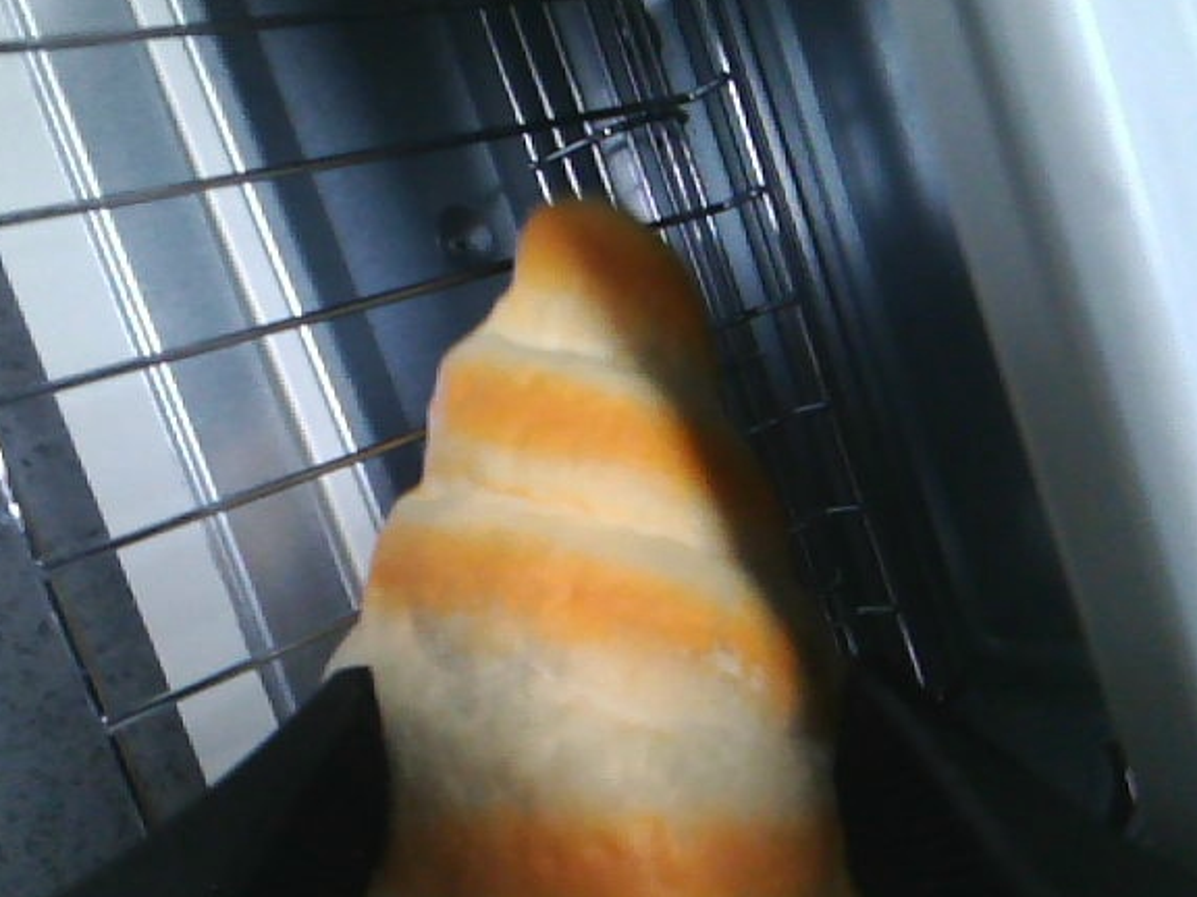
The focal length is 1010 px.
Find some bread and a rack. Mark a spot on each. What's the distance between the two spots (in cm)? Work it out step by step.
Bread: at (578, 609), depth ~ 10.2 cm
Rack: at (225, 339), depth ~ 19.9 cm
Difference across the image ~ 8.3 cm
Depth difference = 19.9 - 10.2 = 9.7 cm
Straight-line distance = sqrt(difference across the image**2 + depth difference**2) = sqrt(8.3**2 + 9.7**2) = 12.8 cm
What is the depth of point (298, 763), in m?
0.09
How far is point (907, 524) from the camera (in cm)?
30.9
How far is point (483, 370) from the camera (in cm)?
11.9
